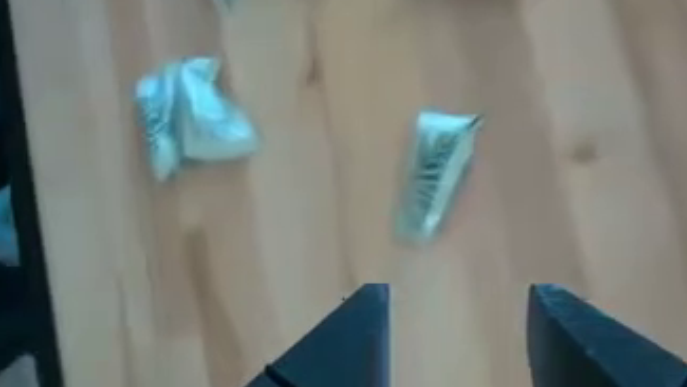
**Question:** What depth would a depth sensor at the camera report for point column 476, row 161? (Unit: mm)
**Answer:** Approximately 256 mm.

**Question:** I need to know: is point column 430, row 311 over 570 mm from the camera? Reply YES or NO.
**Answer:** NO

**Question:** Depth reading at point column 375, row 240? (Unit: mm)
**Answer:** About 276 mm from the camera.

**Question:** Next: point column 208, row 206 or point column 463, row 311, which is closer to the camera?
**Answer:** point column 463, row 311

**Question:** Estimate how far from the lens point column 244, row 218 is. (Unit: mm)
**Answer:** About 310 mm.

